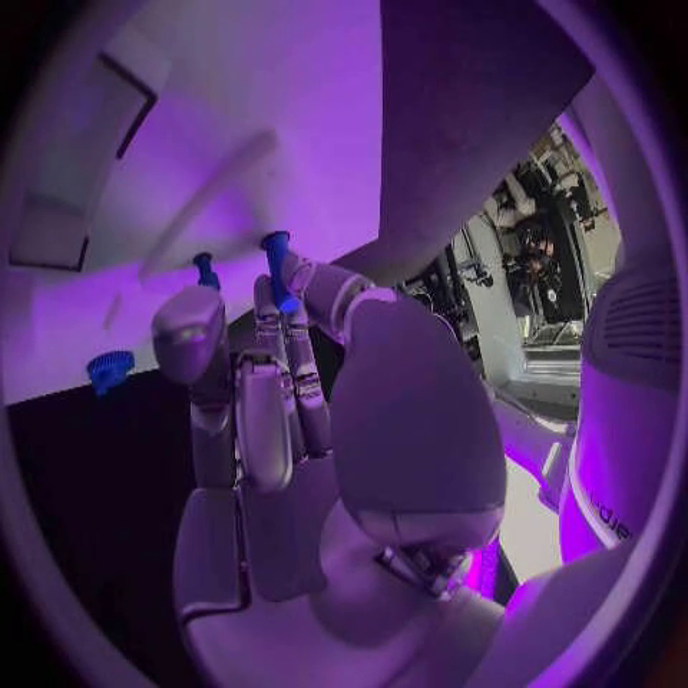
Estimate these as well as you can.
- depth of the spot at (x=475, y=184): 16 centimeters
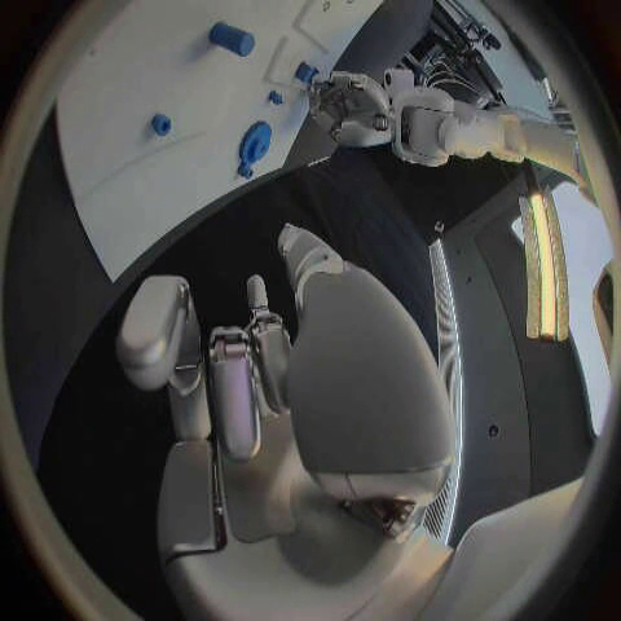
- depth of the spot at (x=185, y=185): 17 centimeters
